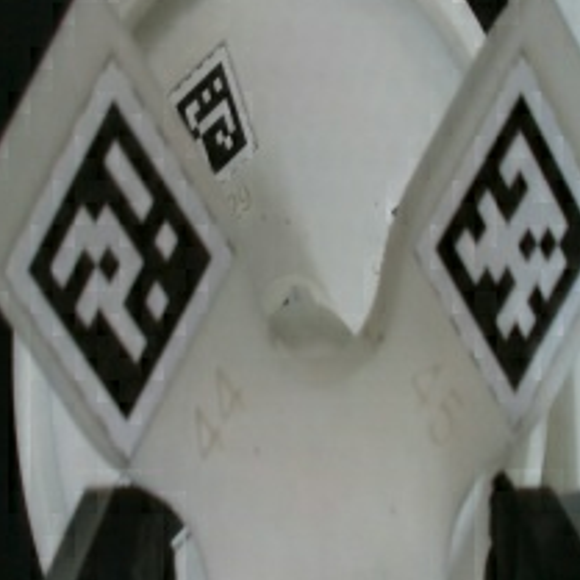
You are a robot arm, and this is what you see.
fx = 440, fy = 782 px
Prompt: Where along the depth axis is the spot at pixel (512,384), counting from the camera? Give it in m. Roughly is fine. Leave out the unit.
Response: 0.07

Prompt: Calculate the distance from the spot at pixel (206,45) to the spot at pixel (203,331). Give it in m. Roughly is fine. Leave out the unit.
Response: 0.12

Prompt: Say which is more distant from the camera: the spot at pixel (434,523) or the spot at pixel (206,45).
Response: spot at pixel (206,45)

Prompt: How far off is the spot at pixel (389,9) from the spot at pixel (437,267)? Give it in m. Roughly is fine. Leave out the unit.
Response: 0.12

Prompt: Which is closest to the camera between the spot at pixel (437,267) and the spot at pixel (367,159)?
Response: spot at pixel (437,267)

